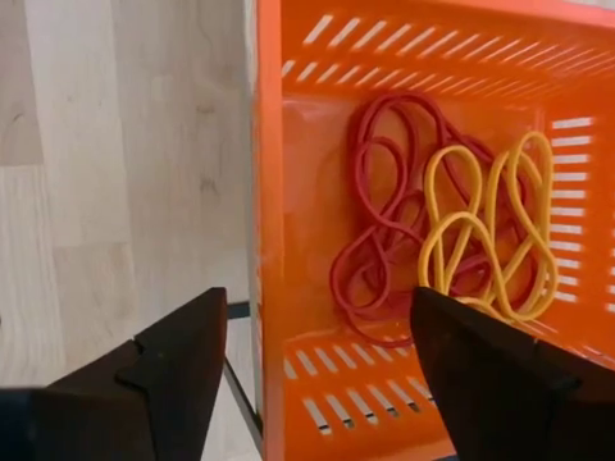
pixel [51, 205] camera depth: 24.1 centimetres
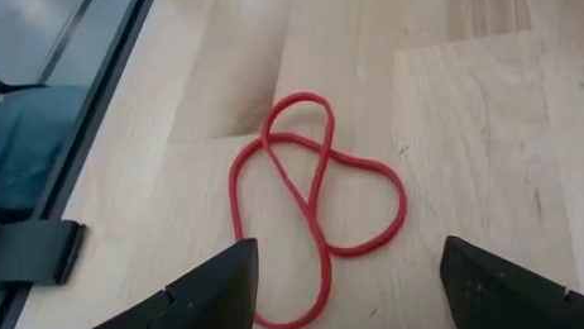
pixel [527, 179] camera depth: 11.2 centimetres
